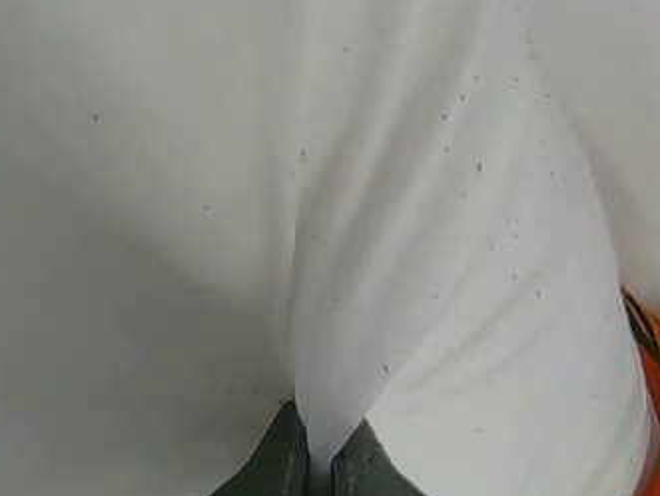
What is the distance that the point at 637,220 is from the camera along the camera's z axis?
0.51 meters

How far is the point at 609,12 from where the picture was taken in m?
0.47

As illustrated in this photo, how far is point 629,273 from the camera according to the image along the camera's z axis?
0.51 meters

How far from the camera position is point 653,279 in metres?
0.52
